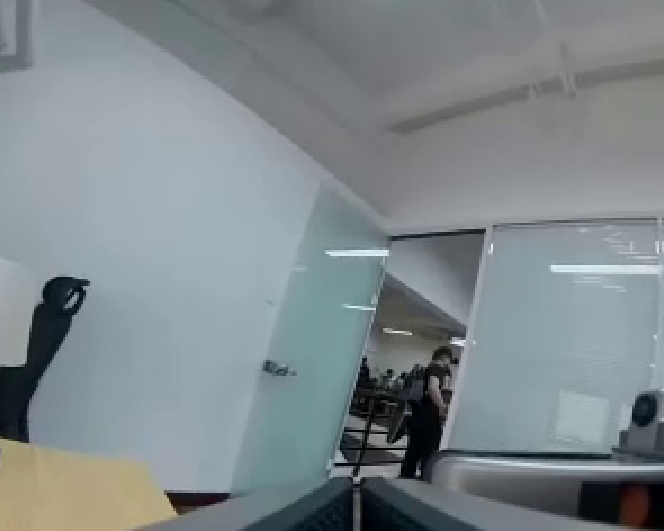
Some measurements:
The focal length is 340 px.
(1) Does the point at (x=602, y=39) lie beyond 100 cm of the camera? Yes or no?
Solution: Yes.
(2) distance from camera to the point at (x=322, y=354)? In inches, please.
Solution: 93.1
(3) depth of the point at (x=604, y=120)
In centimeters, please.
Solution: 188.7
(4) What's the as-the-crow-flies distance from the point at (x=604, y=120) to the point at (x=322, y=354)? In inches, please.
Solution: 102.1
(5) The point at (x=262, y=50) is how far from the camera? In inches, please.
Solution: 89.4
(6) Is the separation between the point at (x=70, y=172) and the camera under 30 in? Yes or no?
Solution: No.
